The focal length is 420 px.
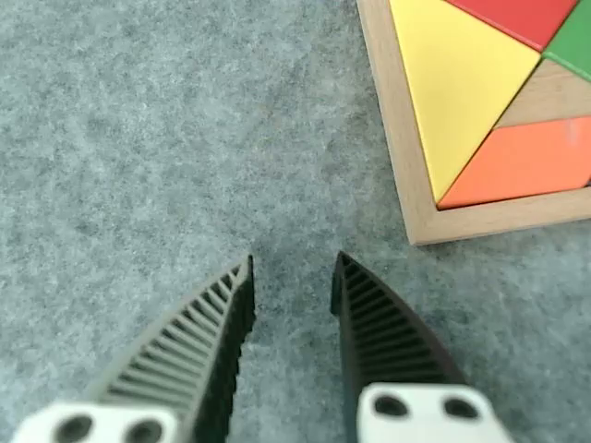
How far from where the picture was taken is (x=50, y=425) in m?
0.070

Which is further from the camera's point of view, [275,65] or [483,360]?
[275,65]

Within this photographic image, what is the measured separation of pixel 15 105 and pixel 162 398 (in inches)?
6.22

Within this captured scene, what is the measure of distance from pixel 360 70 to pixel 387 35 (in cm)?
1.6

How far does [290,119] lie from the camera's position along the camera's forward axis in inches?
6.52

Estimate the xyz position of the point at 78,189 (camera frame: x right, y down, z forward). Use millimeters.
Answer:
(-87, -13, 168)

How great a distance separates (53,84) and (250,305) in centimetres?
13.3

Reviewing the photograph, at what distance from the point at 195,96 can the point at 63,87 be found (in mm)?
58

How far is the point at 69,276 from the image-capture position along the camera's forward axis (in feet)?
0.531

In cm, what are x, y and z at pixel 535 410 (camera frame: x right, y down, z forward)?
(8.0, 6.3, 13.8)

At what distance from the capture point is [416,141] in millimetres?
150

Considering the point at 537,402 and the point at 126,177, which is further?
the point at 126,177

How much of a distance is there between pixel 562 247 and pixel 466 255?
0.033 metres

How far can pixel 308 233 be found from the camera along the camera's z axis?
6.15 inches

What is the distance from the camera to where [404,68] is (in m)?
0.156

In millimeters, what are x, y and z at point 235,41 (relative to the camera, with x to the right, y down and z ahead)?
(-25, -75, 174)

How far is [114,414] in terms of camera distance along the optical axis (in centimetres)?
7.3

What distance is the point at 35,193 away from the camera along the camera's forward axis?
16.9 cm

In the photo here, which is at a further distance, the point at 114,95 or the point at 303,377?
the point at 114,95

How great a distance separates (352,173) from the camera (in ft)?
0.523

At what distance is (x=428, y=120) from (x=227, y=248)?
3.45 inches
